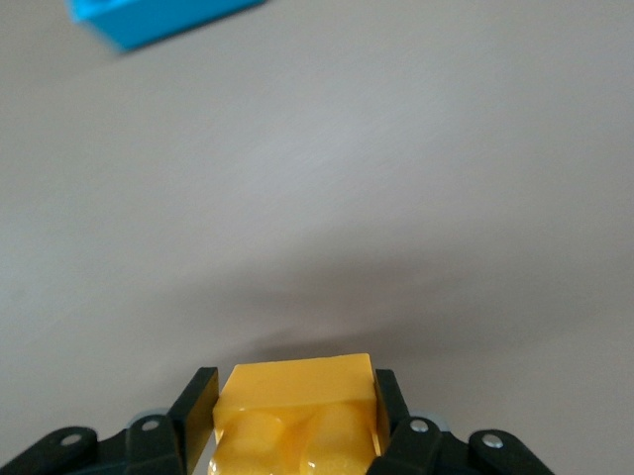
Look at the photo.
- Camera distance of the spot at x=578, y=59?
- roughly 8.5 inches
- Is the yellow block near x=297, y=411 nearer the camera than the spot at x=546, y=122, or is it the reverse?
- the yellow block near x=297, y=411
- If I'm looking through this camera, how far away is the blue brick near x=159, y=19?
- roughly 7.9 inches
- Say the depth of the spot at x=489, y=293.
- roughly 9.0 inches
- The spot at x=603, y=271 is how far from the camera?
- roughly 8.9 inches
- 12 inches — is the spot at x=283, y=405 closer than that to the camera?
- yes
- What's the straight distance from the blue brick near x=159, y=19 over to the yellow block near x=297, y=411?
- roughly 8.1 inches
